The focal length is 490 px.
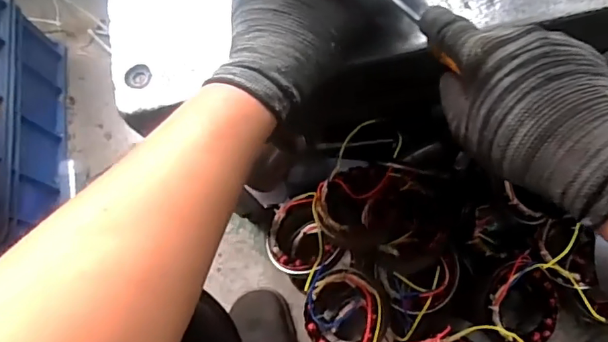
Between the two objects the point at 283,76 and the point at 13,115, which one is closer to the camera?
the point at 283,76

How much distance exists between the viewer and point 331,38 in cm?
34.2

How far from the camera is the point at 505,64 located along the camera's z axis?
26.5 cm

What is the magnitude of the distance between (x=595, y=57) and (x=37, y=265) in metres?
0.316

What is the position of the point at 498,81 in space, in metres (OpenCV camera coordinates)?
(0.112, -0.051, 0.266)

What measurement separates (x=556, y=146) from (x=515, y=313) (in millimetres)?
587

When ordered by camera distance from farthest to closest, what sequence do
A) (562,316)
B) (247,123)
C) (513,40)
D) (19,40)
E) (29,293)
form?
(19,40) > (562,316) > (247,123) > (513,40) > (29,293)

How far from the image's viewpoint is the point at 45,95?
882mm

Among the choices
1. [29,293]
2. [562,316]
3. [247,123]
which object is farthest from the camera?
[562,316]

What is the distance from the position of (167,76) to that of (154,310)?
0.216m

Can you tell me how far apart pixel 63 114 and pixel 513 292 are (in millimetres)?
811

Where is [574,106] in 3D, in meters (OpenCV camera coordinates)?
(0.147, -0.035, 0.247)

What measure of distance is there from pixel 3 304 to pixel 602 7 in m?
0.451

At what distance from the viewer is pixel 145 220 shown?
0.262 metres

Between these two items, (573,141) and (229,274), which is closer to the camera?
(573,141)

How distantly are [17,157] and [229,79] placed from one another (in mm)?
571

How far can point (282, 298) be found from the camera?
2.548 feet

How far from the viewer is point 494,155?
274 mm

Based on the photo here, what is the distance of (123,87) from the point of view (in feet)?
1.363

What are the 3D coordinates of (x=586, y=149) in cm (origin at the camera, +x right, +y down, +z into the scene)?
(14.8, -1.1, 23.8)

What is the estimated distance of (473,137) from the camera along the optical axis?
0.283 meters

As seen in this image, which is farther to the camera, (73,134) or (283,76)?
(73,134)

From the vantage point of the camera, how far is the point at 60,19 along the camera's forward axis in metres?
0.970
